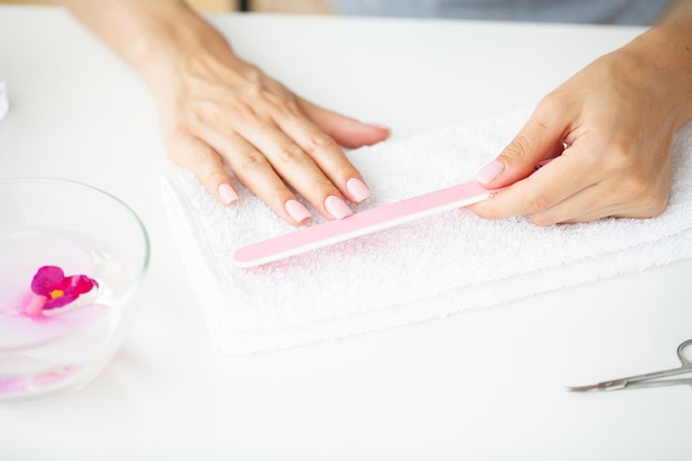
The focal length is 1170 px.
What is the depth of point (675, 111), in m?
0.60
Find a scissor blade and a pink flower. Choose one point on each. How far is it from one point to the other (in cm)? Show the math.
Scissor blade: pixel (600, 386), depth: about 50.9 cm
Pink flower: pixel (56, 289), depth: about 49.6 cm
Gap in the image plane: about 23.8 cm
Depth gap = 50.9 - 49.6 = 1.3 cm
Straight-line distance = sqrt(gap in the image plane^2 + depth gap^2) = sqrt(23.8^2 + 1.3^2) = 23.8 cm
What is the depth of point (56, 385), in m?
0.48
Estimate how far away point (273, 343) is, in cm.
51.9
